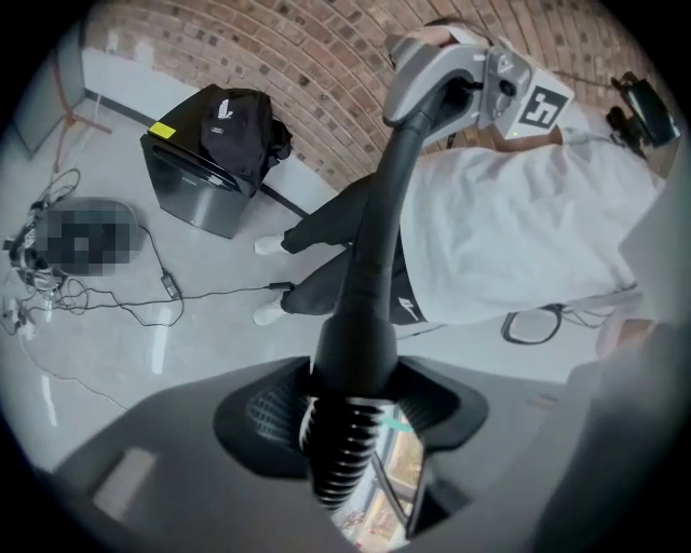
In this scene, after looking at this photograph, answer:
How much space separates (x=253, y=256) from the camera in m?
0.832

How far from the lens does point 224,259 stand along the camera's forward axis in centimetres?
71.4

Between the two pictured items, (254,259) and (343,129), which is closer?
(343,129)

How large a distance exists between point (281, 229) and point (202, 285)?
1.847ft

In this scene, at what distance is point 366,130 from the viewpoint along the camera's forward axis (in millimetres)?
557

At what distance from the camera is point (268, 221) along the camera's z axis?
912 millimetres

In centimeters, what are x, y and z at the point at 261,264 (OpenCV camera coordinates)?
(-50.5, -7.5, 86.6)

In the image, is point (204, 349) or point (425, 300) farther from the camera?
point (204, 349)

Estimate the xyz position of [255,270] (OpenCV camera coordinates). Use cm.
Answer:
(-52.8, -3.7, 83.5)

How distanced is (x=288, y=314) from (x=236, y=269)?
1.306 ft

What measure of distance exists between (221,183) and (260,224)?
536mm

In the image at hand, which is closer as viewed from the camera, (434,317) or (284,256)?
(434,317)

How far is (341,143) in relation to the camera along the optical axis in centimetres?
63.0

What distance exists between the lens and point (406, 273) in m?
0.295

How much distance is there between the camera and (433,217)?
24.5 centimetres

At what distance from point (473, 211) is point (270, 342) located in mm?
1020

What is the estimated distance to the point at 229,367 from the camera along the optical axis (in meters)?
0.651
